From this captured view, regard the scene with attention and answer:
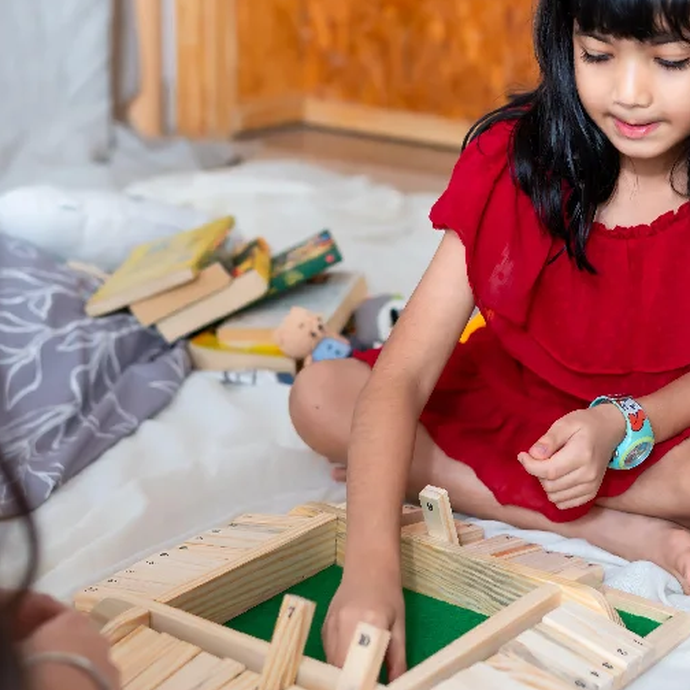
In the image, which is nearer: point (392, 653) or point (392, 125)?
point (392, 653)

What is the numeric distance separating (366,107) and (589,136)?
2.19 metres

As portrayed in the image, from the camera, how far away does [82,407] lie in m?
1.39

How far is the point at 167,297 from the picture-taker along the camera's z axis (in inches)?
61.0

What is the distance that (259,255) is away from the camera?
64.4 inches

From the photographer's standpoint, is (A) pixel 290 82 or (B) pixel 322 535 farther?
(A) pixel 290 82

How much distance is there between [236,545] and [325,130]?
2.35 m

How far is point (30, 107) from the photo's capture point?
8.52 ft

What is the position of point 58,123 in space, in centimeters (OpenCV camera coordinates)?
(-55, -42, 264)

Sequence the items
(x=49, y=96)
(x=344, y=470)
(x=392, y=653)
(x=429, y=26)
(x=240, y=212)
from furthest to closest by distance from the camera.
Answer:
(x=429, y=26)
(x=49, y=96)
(x=240, y=212)
(x=344, y=470)
(x=392, y=653)

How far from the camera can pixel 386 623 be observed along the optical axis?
89 centimetres

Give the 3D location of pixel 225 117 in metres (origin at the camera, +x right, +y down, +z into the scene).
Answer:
(-0.27, -0.51, 3.08)

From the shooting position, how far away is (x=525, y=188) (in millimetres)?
1118

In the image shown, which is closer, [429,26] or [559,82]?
[559,82]

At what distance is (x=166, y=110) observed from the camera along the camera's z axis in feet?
10.0

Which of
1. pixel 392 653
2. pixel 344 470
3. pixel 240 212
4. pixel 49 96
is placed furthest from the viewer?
pixel 49 96

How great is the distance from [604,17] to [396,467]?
37 cm

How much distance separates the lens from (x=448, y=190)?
45.5 inches

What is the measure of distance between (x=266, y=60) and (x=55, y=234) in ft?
5.08

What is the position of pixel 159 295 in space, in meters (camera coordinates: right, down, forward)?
(-0.21, -0.06, 1.55)

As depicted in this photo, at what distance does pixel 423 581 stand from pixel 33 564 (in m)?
0.55

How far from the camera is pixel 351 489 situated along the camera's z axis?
1004 mm

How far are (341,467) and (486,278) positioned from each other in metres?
0.25
